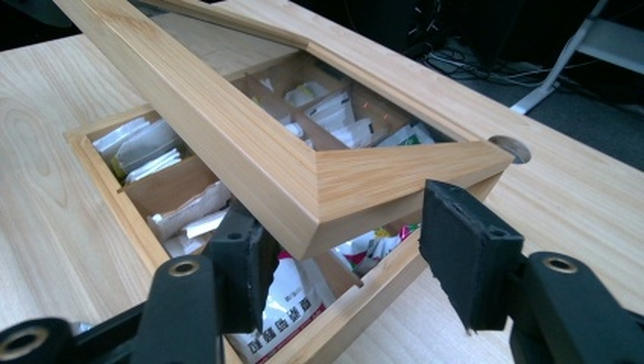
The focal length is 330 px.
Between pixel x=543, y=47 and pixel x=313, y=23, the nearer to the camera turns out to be pixel x=313, y=23.
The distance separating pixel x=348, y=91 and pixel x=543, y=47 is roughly 206.1 cm.
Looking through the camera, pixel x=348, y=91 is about 30.6 cm away.
